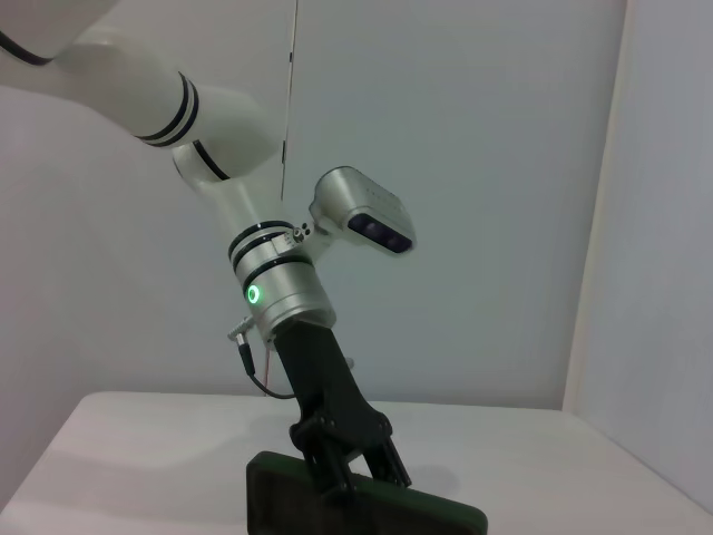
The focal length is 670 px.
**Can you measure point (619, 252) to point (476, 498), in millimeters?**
329

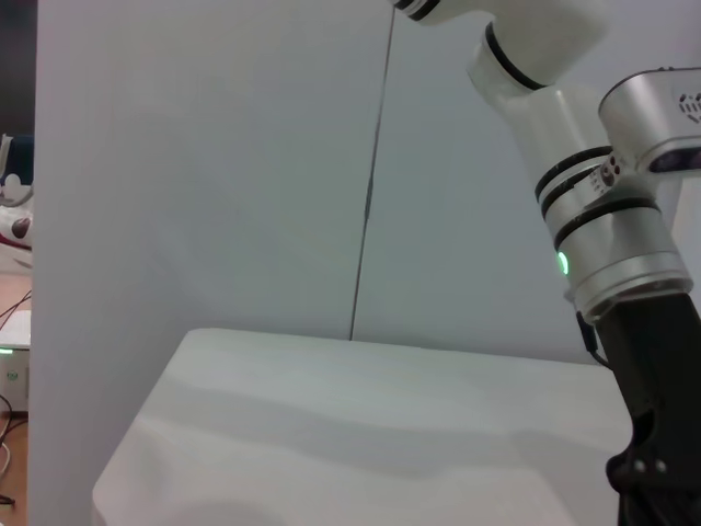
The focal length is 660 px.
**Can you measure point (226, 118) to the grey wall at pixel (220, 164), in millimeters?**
53

